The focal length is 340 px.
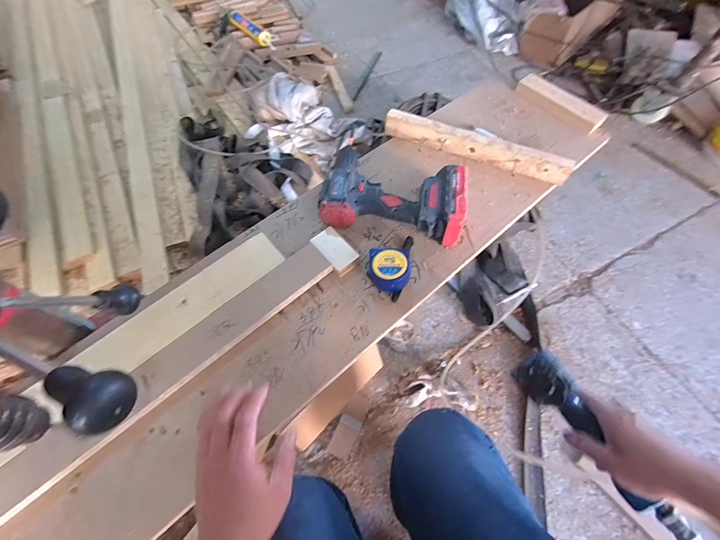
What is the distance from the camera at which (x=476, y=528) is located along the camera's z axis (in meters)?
0.345

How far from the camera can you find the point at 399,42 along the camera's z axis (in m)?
1.629

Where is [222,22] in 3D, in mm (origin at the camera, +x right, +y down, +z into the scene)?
(-608, -1091, 1487)

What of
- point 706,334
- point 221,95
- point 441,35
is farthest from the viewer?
point 441,35

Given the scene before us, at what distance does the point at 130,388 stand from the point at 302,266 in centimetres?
31.3

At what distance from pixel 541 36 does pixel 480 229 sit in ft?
4.588

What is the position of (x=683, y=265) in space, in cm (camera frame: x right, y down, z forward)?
(98.8, -1.5, 103.0)

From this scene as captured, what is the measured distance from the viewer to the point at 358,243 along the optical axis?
1.788 feet

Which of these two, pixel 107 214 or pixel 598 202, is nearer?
pixel 107 214

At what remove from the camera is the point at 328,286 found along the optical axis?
1.677 ft

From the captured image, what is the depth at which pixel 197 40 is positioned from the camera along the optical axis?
1.489 m

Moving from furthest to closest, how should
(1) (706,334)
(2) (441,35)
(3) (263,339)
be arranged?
1. (2) (441,35)
2. (1) (706,334)
3. (3) (263,339)

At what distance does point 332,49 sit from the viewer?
1541 mm

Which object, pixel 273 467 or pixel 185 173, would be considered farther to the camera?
pixel 185 173

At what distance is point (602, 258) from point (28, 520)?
4.406ft

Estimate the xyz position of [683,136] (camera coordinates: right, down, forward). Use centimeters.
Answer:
(123.2, -51.0, 128.5)

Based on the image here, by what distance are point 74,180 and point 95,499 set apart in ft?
3.182

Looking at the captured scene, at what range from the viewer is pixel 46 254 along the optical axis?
0.871 metres

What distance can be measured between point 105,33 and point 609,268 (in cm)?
215.2

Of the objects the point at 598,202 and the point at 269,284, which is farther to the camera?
the point at 598,202

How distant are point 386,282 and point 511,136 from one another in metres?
0.458

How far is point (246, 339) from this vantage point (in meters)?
0.467

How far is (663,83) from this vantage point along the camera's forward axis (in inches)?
47.14
